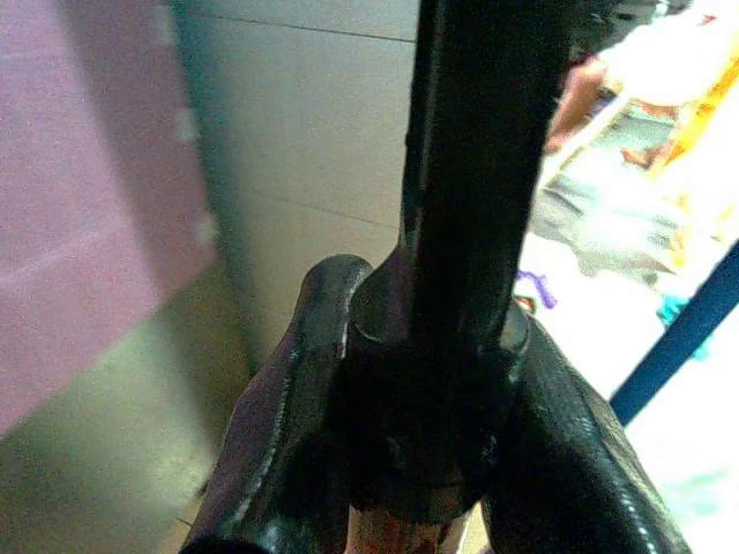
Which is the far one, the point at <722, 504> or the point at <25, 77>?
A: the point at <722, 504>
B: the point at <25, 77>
A

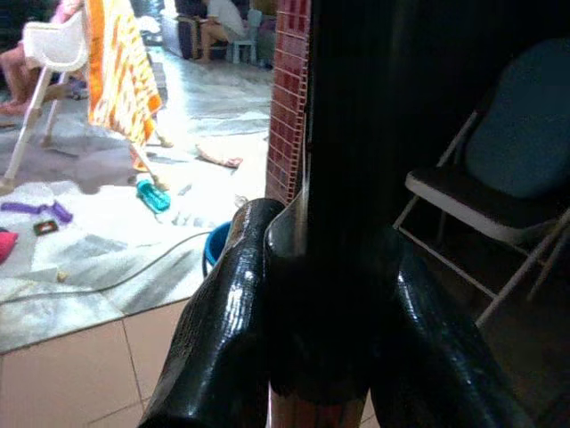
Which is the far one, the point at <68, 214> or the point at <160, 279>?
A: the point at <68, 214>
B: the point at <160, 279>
A

